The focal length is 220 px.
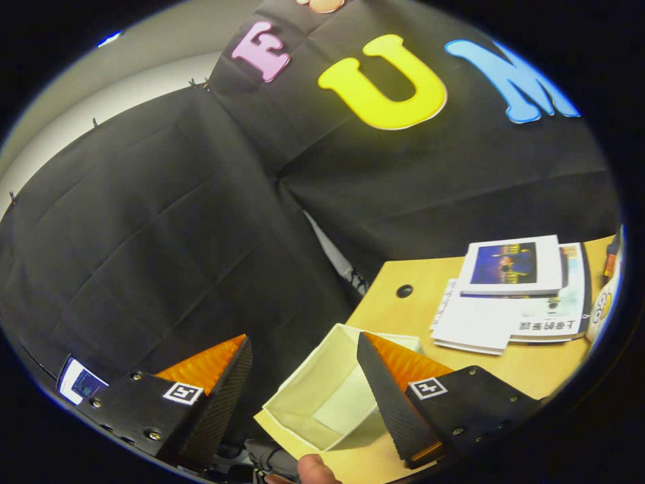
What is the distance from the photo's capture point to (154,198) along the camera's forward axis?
0.704 m

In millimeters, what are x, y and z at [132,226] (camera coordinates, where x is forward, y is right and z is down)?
(638, -756, -85)

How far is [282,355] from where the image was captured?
34.04 inches

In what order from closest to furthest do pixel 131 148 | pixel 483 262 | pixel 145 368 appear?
pixel 483 262 → pixel 145 368 → pixel 131 148

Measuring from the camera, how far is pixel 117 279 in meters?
0.565

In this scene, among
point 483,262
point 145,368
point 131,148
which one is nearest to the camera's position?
point 483,262

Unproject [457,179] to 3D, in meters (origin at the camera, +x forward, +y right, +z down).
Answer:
(0.514, 0.381, -0.202)

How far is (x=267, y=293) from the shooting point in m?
0.890

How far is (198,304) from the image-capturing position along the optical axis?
0.739 metres

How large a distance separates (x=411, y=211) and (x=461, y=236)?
19.2cm

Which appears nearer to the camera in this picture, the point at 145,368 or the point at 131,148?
the point at 145,368

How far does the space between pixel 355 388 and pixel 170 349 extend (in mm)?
732

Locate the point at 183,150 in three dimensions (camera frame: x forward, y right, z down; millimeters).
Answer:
(786, -629, -500)

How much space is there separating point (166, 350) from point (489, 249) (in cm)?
114.2

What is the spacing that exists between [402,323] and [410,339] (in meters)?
0.254

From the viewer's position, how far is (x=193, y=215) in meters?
0.789

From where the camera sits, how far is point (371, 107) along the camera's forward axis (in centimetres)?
51.2

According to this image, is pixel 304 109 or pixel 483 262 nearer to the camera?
pixel 483 262

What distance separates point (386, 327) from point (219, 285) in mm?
648

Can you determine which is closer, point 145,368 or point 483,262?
point 483,262

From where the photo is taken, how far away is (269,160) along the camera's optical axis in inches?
37.23

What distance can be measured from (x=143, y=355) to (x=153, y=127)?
121.3cm

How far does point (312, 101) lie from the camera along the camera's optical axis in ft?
2.009
